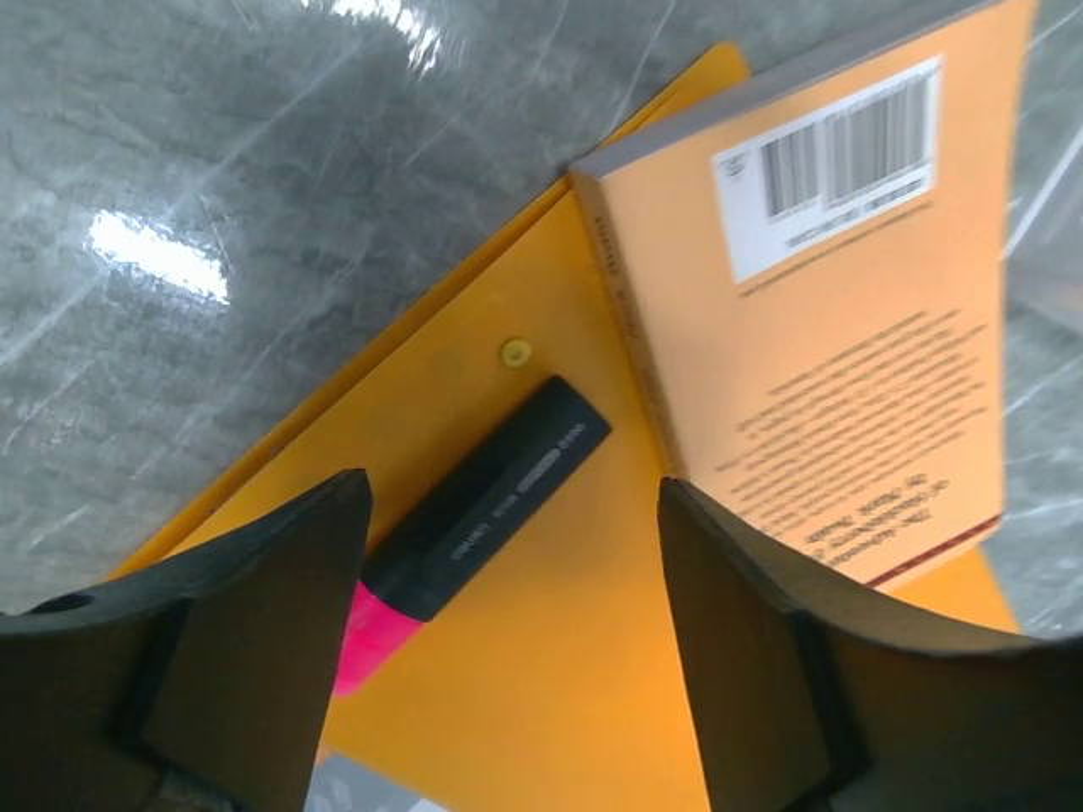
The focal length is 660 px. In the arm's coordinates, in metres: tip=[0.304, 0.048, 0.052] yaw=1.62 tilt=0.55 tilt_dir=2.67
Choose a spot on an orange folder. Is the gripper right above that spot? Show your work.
Orange folder: pixel (535, 697)
Going straight down, the gripper lands at: (494, 452)
Offset right in the picture: about 0.017 m
Offset up in the picture: about -0.109 m
Picture right, in the arm's axes = (cos(yaw), sin(yaw)) = (cos(1.62), sin(1.62)) = (-0.049, 0.999)
Picture up, in the arm's axes = (-sin(yaw), cos(yaw)) = (-0.999, -0.049)
Move = offset right * picture right + offset up * picture up = 0.017 * (-0.049, 0.999) + (-0.109) * (-0.999, -0.049) = (0.108, 0.022) m
New position = tip + move = (0.304, 0.048) + (0.108, 0.022) = (0.412, 0.070) m
Distance to move = sqrt(0.108^2 + 0.022^2) = 0.110 m
Lined up (within 0.02 m)? 0.110 >= 0.02, so no
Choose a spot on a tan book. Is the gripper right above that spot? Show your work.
Tan book: pixel (799, 232)
Going straight down, the gripper lands at: (494, 452)
Offset right in the picture: about 0.073 m
Offset up in the picture: about 0.052 m
Picture right, in the arm's axes = (cos(yaw), sin(yaw)) = (cos(1.62), sin(1.62)) = (-0.049, 0.999)
Picture up, in the arm's axes = (-sin(yaw), cos(yaw)) = (-0.999, -0.049)
Move = offset right * picture right + offset up * picture up = 0.073 * (-0.049, 0.999) + 0.052 * (-0.999, -0.049) = (-0.056, 0.070) m
New position = tip + move = (0.304, 0.048) + (-0.056, 0.070) = (0.248, 0.118) m
Distance to move = sqrt((-0.056)^2 + 0.070^2) = 0.090 m
Lined up (within 0.02 m)? 0.090 >= 0.02, so no
